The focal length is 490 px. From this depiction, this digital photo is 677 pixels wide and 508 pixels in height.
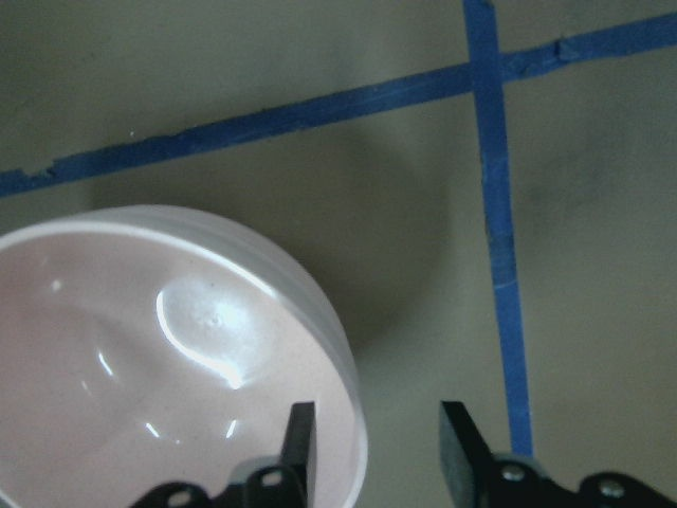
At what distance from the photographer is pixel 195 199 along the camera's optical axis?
20.4 cm

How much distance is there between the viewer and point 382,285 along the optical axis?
21.2 cm

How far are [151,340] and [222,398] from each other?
0.042 meters

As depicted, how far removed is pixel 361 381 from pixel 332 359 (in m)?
0.066

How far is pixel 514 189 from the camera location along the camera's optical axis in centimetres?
19.3

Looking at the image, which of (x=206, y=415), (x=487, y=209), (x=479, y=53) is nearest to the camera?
(x=479, y=53)

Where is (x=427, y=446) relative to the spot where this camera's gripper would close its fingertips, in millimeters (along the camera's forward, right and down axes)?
(84, 31, 38)

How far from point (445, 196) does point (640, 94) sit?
0.255 ft

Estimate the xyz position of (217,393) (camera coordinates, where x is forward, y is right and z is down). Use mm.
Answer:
(227, -59, 66)

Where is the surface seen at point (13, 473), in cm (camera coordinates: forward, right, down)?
(18.9, -12.9, 8.7)

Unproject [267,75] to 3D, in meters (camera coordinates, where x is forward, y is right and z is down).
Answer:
(0.184, -0.029, -0.066)

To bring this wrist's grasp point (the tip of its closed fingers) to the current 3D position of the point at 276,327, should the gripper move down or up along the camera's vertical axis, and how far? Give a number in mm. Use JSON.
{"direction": "up", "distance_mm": 27}

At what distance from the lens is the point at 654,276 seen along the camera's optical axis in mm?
202

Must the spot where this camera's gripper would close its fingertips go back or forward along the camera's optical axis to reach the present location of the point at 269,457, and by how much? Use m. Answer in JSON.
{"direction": "back", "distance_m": 0.034}

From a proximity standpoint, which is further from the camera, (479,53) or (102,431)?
(102,431)

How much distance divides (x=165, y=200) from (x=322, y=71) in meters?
0.084

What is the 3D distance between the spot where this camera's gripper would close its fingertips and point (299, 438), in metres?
0.037

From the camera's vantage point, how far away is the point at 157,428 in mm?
222

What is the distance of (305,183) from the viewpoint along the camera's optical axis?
0.198m

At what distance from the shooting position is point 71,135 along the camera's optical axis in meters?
0.199

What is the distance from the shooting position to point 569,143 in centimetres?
18.5

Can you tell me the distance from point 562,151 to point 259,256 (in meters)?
0.121

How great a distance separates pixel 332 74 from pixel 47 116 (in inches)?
4.63

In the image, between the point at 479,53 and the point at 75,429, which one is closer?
the point at 479,53

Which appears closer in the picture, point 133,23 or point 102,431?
point 133,23

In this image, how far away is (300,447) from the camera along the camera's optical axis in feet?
0.419

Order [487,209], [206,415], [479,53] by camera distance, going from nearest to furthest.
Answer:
1. [479,53]
2. [487,209]
3. [206,415]
